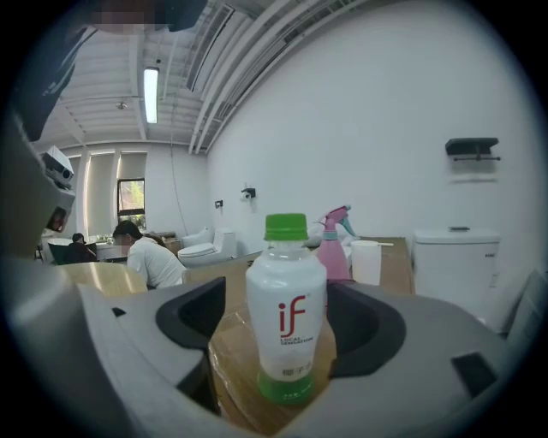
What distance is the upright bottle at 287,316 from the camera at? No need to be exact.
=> 8 cm
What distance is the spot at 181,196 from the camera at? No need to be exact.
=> 259 cm
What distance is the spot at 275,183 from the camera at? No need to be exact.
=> 114 cm
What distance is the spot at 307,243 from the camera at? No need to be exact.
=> 61 cm
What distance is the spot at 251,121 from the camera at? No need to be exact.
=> 135 cm
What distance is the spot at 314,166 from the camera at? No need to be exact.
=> 83 cm
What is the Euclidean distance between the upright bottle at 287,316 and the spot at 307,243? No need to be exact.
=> 56 cm
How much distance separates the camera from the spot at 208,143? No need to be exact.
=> 265 cm
